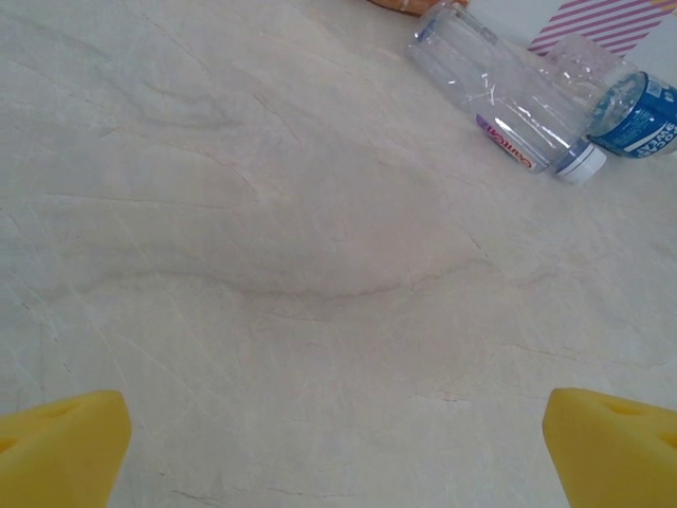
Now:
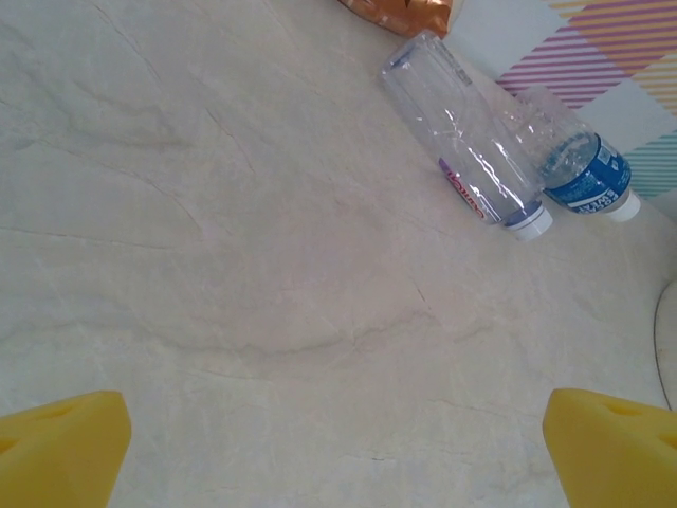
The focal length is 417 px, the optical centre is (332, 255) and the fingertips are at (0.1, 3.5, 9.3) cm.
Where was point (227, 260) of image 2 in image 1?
[282, 217]
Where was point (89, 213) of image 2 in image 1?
[159, 182]
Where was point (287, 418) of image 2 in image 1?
[352, 357]
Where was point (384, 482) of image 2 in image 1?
[459, 422]
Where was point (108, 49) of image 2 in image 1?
[167, 55]
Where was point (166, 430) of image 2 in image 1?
[237, 365]
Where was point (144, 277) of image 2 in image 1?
[209, 232]
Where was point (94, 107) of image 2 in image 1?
[159, 100]
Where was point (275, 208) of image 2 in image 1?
[322, 171]
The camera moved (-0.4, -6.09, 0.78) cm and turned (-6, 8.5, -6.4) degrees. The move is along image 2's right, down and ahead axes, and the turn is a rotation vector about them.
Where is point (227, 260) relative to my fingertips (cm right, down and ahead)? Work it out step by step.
Same point in image 1: (282, 217)
Lens distortion: small
Without the rotation = (282, 217) rotated by (6, -8.5, 6.4) degrees = (224, 161)
Disparity in y = 161 - 260 = -99 px
Pixels from centre = 161 - 255 = -94 px
Depth = (focal length × move down - pixels from centre × move ahead) / disparity = (417 × (-6.09) - (-94) × 0.78) / (-99) = (-2539.53 - (-73.32)) / (-99) = -2466.21 / (-99) = 24.9 cm
Right of the camera = (x - centre x) × depth / focal length = (227 - 332) × 24.9 / 417 = -6.3 cm
Down from the camera = (y - centre y) × depth / focal length = (260 - 255) × 24.9 / 417 = 0.3 cm
From the fingertips = (right, down, depth) - fingertips = (-6.3, 0.3, 24.9) - (0.1, 3.5, 9.3) = (-6.4, -3.2, 15.6) cm
Between the fingers? no
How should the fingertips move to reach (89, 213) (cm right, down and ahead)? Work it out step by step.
Same point in image 1: (159, 182)
Lens distortion: small
Without the rotation = (159, 182) rotated by (6, -8.5, 6.4) degrees = (88, 104)
Disparity in y = 104 - 213 = -109 px
Pixels from centre = 104 - 255 = -151 px
Depth = (focal length × move down - pixels from centre × move ahead) / disparity = (417 × (-6.09) - (-151) × 0.78) / (-109) = (-2539.53 - (-117.78)) / (-109) = -2421.75 / (-109) = 22.2 cm
Right of the camera ≈ -13.1 cm
Down from the camera ≈ -2.3 cm
From the fingertips = (right, down, depth) - fingertips = (-13.1, -2.3, 22.2) - (0.1, 3.5, 9.3) = (-13.2, -5.8, 12.9) cm
Between the fingers? no
